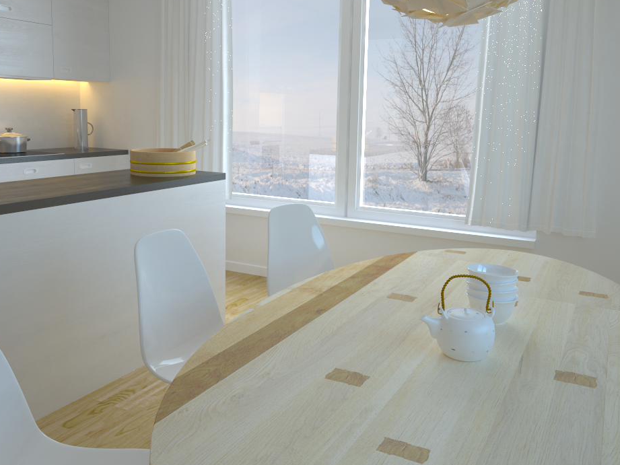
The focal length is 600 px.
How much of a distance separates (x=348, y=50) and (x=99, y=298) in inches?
98.4

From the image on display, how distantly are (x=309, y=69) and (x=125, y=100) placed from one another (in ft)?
5.94

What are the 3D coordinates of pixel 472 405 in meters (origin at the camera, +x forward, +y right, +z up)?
(1.29, 0.34, -0.37)

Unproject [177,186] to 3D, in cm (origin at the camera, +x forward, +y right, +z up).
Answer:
(323, -72, 25)

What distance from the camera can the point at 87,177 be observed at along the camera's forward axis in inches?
127

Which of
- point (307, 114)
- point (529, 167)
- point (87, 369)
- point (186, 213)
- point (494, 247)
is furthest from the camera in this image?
point (307, 114)

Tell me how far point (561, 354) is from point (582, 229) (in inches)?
90.3

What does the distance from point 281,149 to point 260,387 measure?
3485 millimetres

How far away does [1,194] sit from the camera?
258cm

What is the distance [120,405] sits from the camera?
2758 millimetres

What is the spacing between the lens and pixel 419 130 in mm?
4145

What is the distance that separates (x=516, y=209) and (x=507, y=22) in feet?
3.81

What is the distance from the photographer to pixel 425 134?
163 inches

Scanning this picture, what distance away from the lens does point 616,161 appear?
11.6 feet

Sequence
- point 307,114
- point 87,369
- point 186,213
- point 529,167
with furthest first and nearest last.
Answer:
point 307,114 > point 529,167 > point 186,213 > point 87,369

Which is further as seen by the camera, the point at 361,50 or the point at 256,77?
the point at 256,77

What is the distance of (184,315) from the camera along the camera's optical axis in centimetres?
220

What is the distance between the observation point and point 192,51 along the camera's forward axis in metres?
4.70

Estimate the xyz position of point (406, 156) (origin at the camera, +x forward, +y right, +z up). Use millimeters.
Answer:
(4222, 687, 543)

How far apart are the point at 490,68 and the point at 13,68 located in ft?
11.4

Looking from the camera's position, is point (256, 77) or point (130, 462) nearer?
point (130, 462)

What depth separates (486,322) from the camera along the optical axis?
1.49m
